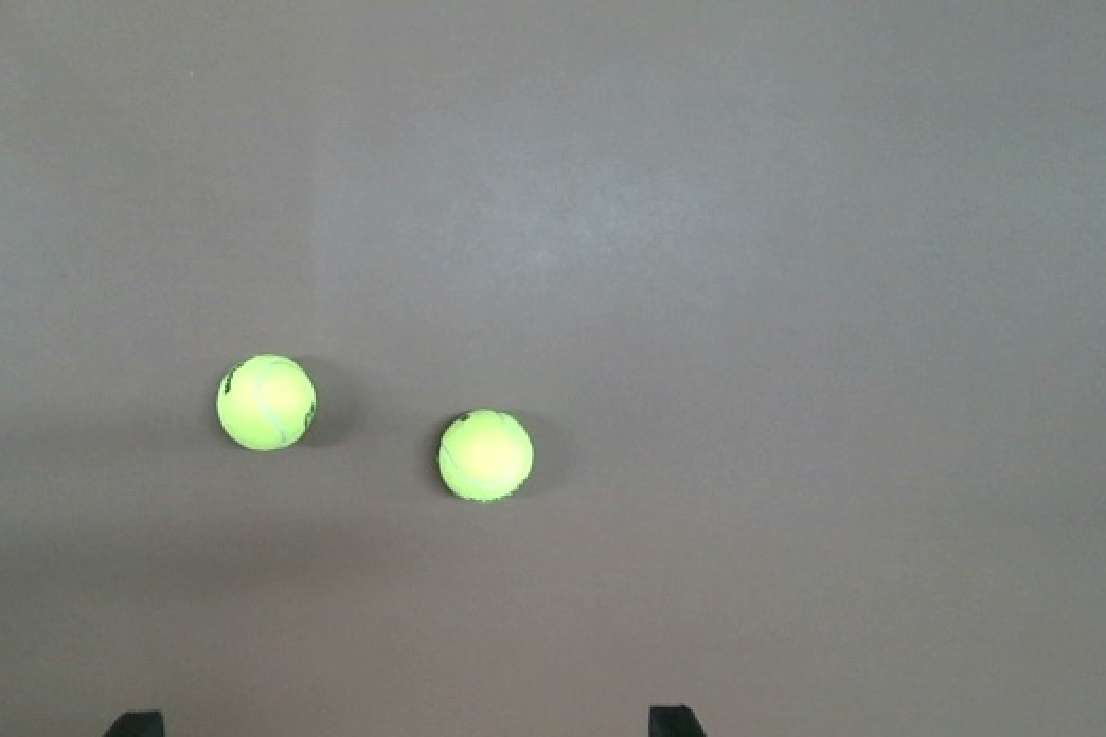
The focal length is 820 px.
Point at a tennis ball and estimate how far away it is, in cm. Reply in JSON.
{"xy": [268, 394], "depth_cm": 54.8}
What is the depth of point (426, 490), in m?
0.626
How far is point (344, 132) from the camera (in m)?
0.584
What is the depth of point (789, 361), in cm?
62.3
